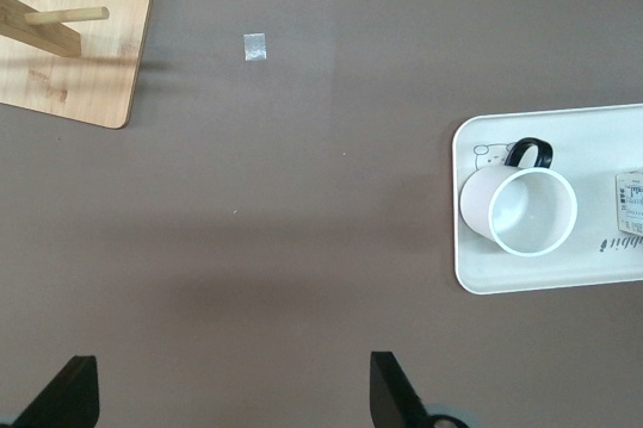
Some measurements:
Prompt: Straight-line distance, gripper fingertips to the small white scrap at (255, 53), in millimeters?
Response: 429 millimeters away.

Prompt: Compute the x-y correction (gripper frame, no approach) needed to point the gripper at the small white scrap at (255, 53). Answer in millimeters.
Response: Move 2 millimeters to the left and 187 millimeters up.

